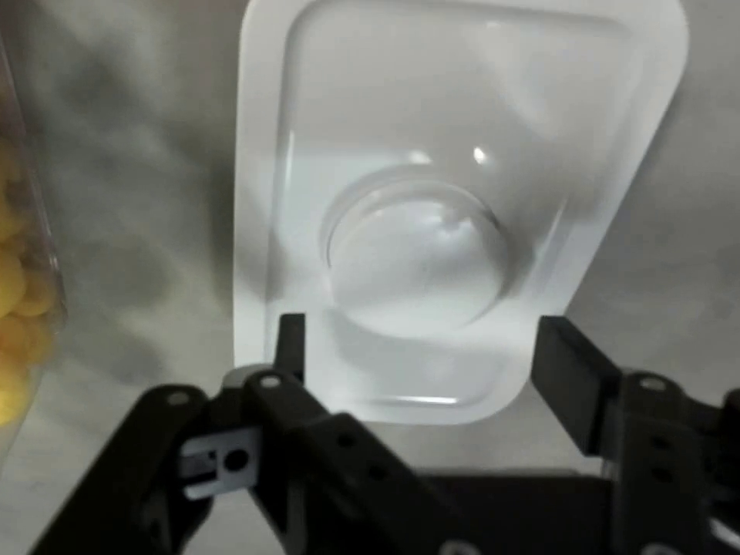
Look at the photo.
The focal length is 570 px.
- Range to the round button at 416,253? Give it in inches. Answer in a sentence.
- The round button at 416,253 appears at a camera distance of 7.9in.
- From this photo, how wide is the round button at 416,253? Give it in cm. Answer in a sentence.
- The physical width of the round button at 416,253 comes out to 6.4cm.
